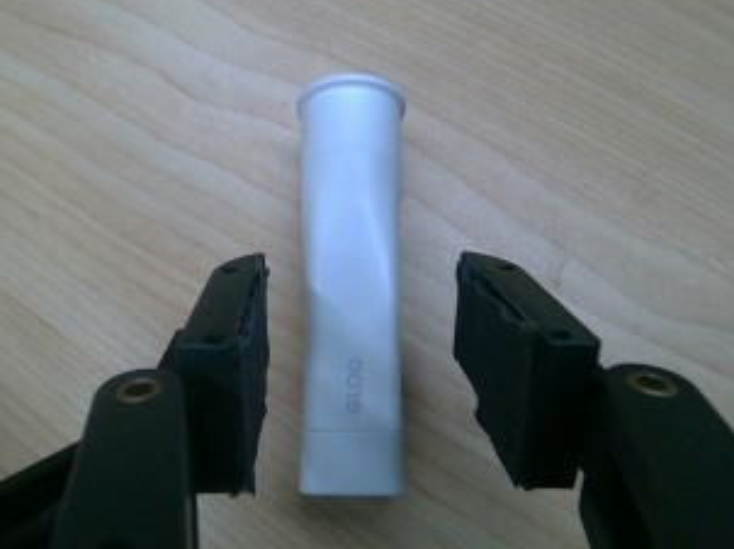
What size is the white glue stick along its longest edge?
Answer:
The longest measurement of the white glue stick is around 8.9 cm.
Tell me how wide the white glue stick is.
Answer:
The physical width of the white glue stick comes out to 1.9 cm.
